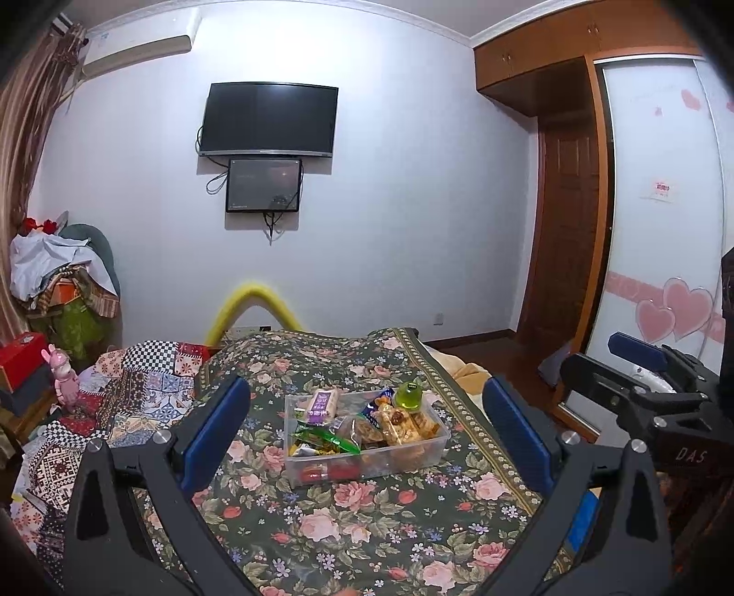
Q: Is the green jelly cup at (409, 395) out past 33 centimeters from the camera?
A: Yes.
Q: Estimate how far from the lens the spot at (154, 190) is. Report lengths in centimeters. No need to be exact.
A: 114 centimeters.
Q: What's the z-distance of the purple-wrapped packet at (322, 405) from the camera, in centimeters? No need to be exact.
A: 40 centimeters.
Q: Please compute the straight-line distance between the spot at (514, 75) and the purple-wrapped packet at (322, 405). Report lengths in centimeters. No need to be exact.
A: 207 centimeters.
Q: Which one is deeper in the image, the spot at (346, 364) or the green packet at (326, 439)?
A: The spot at (346, 364).
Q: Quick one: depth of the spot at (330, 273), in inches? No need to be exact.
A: 65 inches.
